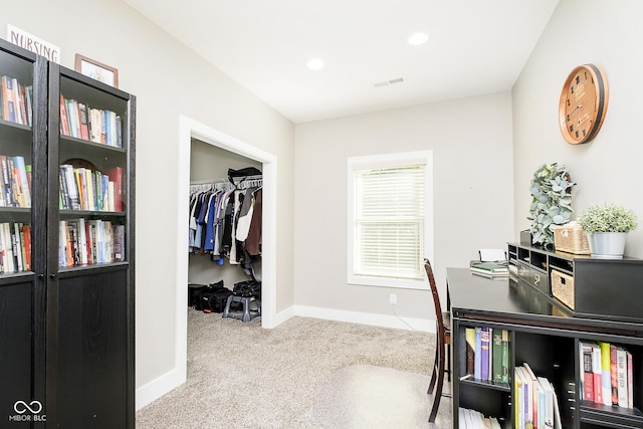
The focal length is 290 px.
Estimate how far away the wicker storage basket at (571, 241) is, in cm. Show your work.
Endpoints: (553, 239), (588, 239)
True size ≈ 15.1 cm
Size in the image = 588 − 553 = 35 px
Depth = focal length × true size ÷ size in the image = 290 × 15.1 ÷ 35 = 125.1 cm
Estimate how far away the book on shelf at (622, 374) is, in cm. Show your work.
Endpoints: (621, 347), (623, 407)
True size ≈ 22.4 cm
Size in the image = √((623 − 621)² + (407 − 347)²) = 60 px
Depth = focal length × true size ÷ size in the image = 290 × 22.4 ÷ 60 = 108.3 cm
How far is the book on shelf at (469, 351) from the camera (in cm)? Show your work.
Endpoints: (470, 328), (470, 374)
True size ≈ 20.6 cm
Size in the image = 374 − 328 = 46 px
Depth = focal length × true size ÷ size in the image = 290 × 20.6 ÷ 46 = 129.9 cm
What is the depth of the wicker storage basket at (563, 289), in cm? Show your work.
Endpoints: (552, 269), (573, 309)
True size ≈ 19.8 cm
Size in the image = √((573 − 552)² + (309 − 269)²) = 45 px
Depth = focal length × true size ÷ size in the image = 290 × 19.8 ÷ 45 = 127.6 cm
